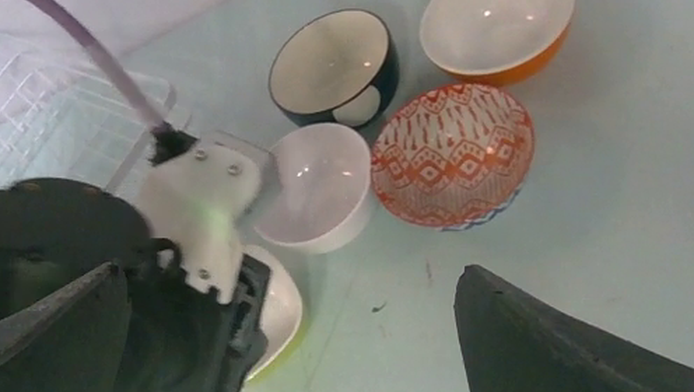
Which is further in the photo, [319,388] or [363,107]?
[363,107]

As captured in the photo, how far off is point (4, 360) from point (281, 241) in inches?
15.57

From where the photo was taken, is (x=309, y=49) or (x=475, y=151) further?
(x=309, y=49)

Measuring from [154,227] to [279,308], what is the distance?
20.4cm

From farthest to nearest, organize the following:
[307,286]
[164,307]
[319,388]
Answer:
[307,286]
[319,388]
[164,307]

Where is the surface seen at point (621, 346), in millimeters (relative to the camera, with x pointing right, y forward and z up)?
(43, 98, -24)

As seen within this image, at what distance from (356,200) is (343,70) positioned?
5.34 inches

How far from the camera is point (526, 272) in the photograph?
0.427 metres

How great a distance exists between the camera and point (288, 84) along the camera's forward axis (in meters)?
0.543

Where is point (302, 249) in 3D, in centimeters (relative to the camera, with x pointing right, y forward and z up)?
(-3.5, 46.3, -4.1)

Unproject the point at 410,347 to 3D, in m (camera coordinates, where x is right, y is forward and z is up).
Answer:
(0.044, 0.434, -0.109)

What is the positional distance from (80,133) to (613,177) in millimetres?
604

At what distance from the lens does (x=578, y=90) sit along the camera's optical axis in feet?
1.570

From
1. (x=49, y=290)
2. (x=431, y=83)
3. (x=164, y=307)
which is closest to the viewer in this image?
(x=49, y=290)

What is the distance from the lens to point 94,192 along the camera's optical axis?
0.214 meters

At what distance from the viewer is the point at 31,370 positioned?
0.091 m

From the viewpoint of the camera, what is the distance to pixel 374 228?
494 mm

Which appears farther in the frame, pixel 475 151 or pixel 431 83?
pixel 431 83

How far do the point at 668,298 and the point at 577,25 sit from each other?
0.236m

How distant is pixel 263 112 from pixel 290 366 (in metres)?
0.266

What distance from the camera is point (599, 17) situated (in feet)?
1.651

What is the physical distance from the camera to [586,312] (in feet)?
1.308

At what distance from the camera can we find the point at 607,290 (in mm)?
400
